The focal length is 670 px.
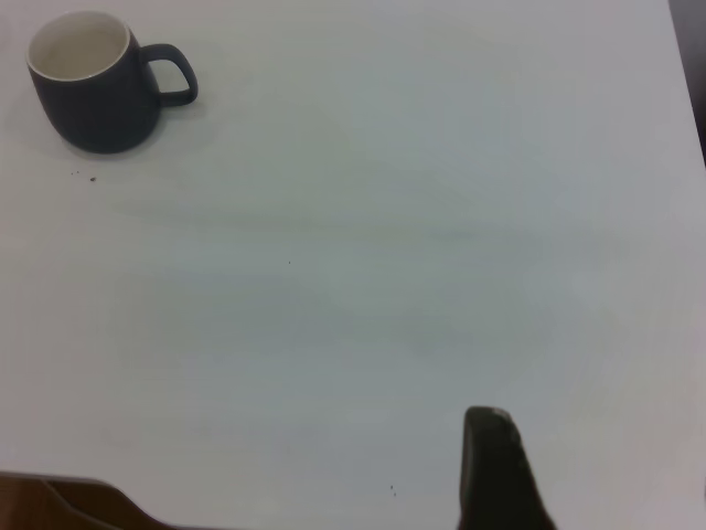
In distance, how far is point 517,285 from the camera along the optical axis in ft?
1.668

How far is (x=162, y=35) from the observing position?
63.3cm

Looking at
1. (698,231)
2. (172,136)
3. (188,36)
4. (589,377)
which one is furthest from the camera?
(188,36)

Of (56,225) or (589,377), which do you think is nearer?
(589,377)

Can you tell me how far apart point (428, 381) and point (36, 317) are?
0.292m

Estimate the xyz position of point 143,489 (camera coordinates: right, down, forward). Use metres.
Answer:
(-0.133, 0.144, 0.443)

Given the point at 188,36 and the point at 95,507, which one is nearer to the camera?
the point at 95,507

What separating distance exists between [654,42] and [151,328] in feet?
1.675

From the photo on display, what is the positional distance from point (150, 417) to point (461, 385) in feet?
0.712

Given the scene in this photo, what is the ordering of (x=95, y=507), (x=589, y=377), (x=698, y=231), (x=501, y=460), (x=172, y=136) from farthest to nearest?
(x=172, y=136)
(x=698, y=231)
(x=589, y=377)
(x=95, y=507)
(x=501, y=460)

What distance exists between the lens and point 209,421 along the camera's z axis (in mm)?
464

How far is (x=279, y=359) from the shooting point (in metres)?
0.483

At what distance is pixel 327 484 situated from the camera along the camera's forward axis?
1.454 feet

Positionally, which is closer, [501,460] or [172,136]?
[501,460]

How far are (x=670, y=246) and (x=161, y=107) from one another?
16.89 inches

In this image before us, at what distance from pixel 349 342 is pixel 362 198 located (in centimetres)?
12.7

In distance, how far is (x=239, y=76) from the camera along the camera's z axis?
60.9 cm

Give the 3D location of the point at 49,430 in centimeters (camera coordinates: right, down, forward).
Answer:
(-20.3, 10.9, 46.3)

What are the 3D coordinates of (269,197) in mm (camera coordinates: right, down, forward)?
(-63, -60, 549)

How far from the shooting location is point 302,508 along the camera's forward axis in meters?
0.436

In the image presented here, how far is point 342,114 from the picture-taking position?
588 mm

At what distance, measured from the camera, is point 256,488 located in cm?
44.2

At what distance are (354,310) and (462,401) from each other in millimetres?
102
